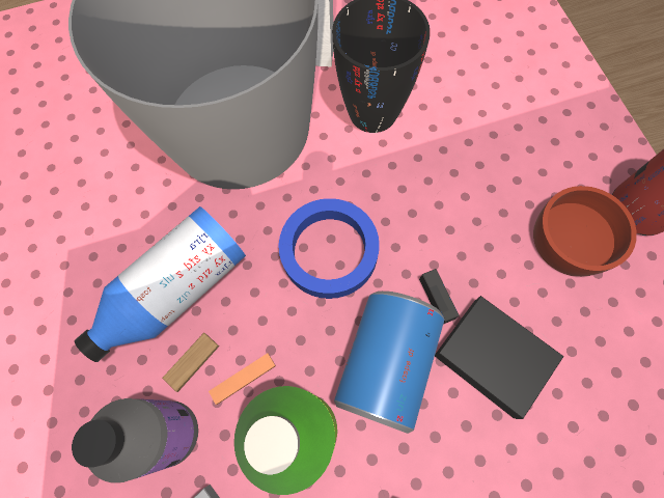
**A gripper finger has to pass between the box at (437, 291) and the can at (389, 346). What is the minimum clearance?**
0.8 cm

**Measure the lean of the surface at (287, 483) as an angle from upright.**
29 degrees

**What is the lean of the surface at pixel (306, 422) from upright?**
29 degrees

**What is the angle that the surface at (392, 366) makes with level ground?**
2 degrees

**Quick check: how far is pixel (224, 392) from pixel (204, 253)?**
13.7 cm

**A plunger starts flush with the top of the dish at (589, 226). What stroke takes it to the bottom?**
2.7 cm

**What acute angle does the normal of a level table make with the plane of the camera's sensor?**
71 degrees

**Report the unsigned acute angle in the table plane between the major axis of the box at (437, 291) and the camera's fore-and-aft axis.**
18 degrees

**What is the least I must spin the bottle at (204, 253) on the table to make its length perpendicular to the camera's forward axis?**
45 degrees

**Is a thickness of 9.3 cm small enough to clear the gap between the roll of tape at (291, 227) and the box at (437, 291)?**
no

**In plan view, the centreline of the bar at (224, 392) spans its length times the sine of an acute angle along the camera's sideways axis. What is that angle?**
61 degrees

